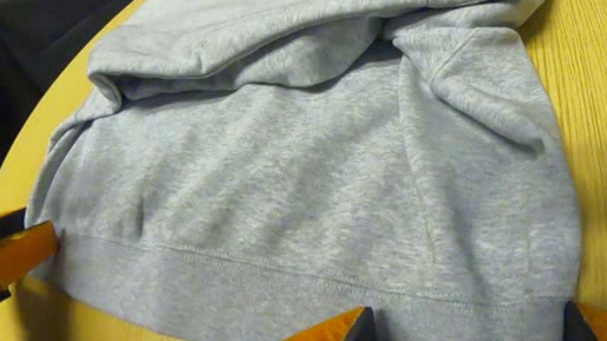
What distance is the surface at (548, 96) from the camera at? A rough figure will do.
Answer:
That's 17 centimeters.
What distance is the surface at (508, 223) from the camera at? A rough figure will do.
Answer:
That's 15 centimeters.
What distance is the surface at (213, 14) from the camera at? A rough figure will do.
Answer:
That's 33 centimeters.
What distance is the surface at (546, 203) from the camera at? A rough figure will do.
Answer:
That's 14 centimeters.
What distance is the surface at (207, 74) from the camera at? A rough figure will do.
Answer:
That's 25 centimeters.
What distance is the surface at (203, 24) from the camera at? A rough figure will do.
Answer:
That's 32 centimeters.
